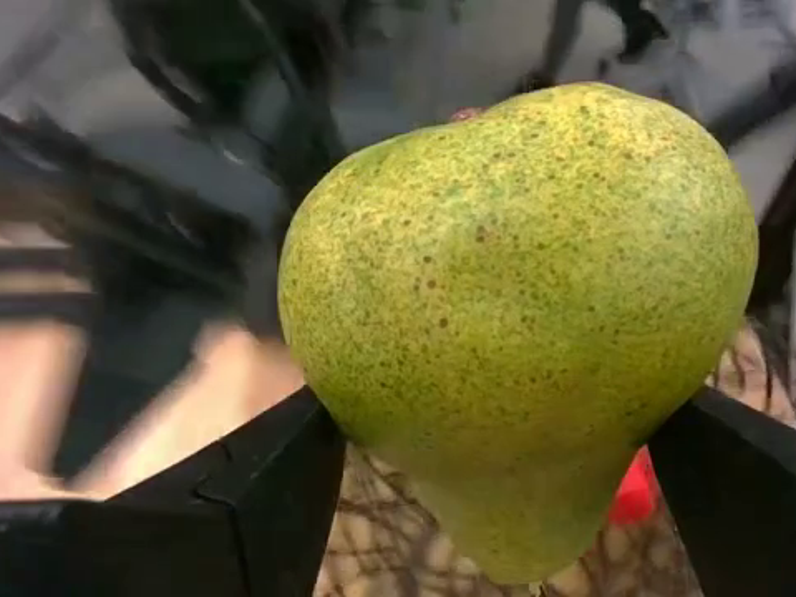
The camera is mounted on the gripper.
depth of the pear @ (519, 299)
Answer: About 0.072 meters
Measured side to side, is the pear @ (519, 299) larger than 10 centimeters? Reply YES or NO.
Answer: NO
